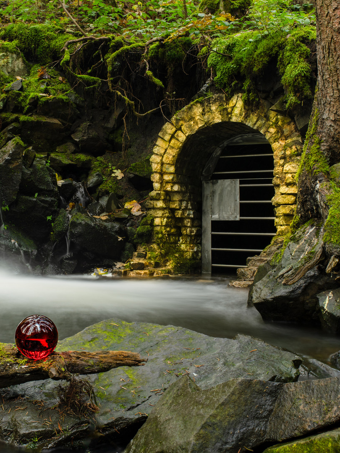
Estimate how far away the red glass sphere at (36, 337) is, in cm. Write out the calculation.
Opposite edges: (36, 314), (36, 359)
True size ≈ 21.6 cm
Size in the image = 359 - 314 = 45 px
Focal length ≈ 460 px
Depth = focal length * true size / size in the image = 460 * 21.6 / 45 = 220.8 cm
